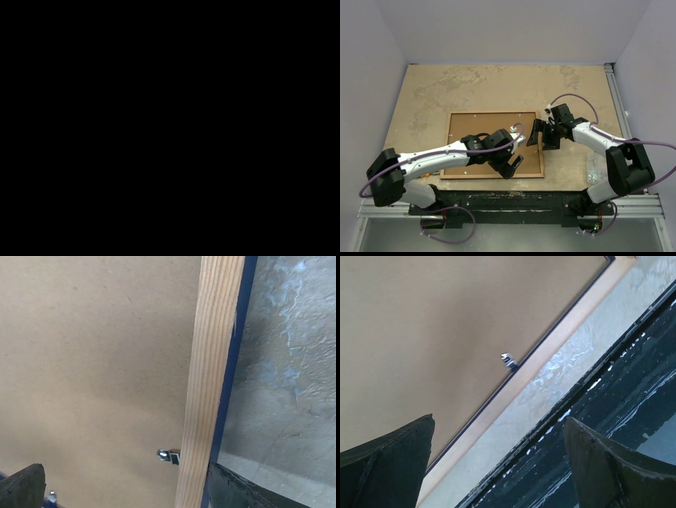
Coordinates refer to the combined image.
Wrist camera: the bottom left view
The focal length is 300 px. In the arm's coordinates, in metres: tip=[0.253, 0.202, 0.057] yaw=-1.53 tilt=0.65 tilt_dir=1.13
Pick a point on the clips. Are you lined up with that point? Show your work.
Clips: at (167, 453)
Where the gripper would land if lowered vertically: (162, 435)
Error right in the picture ~ 0.004 m
Error up in the picture ~ -0.010 m
Picture right, in the arm's axes = (cos(yaw), sin(yaw)) = (cos(-1.53), sin(-1.53)) = (0.041, -0.999)
Picture up, in the arm's axes = (-sin(yaw), cos(yaw)) = (0.999, 0.041)
Move = error right * picture right + error up * picture up = 0.004 * (0.041, -0.999) + (-0.010) * (0.999, 0.041) = (-0.010, -0.004) m
New position = tip + move = (0.253, 0.202) + (-0.010, -0.004) = (0.243, 0.198) m
Length of the move = sqrt((-0.010)**2 + (-0.004)**2) = 0.011 m
Lined up (within 0.02 m)? 0.011 < 0.02, so yes
